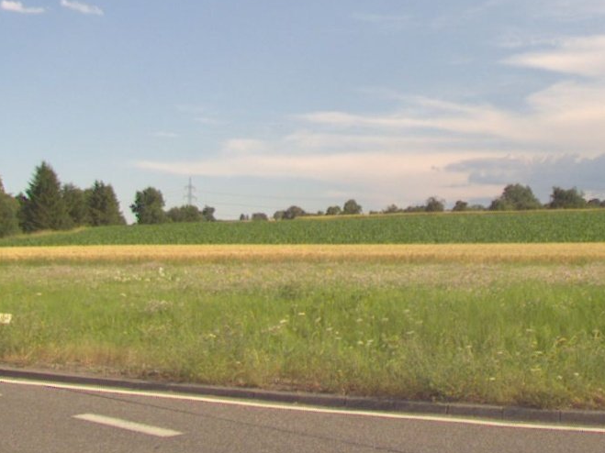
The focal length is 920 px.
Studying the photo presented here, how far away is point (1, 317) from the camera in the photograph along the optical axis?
30.3 ft

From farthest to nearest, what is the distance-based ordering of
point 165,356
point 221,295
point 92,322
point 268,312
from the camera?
point 221,295 → point 92,322 → point 268,312 → point 165,356

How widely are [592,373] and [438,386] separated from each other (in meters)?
2.04

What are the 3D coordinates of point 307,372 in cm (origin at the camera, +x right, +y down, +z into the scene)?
(6, 155, 997)

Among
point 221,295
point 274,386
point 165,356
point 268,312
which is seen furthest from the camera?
point 221,295

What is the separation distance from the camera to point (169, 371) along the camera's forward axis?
1005cm

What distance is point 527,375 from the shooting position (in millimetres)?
8577

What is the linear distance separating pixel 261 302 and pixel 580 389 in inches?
288

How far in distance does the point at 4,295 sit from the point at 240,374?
2563 millimetres

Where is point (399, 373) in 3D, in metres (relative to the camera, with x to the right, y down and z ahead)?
(0.96, 1.40, 8.88)

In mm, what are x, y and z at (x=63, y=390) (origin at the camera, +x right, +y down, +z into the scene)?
(-2571, 1726, 9995)

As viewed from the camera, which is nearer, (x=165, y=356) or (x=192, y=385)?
(x=192, y=385)

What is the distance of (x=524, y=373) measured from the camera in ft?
28.7

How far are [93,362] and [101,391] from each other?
1312 millimetres

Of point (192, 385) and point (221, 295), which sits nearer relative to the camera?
point (192, 385)

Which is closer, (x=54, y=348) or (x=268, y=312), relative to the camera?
(x=54, y=348)

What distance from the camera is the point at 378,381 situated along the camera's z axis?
8.98m

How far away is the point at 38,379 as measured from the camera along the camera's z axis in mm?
10505

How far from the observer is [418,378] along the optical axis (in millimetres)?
8457

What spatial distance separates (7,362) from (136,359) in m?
2.75

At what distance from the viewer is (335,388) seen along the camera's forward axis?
8.88m

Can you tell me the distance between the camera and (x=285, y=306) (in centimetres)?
1465

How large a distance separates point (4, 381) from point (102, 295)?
11410mm
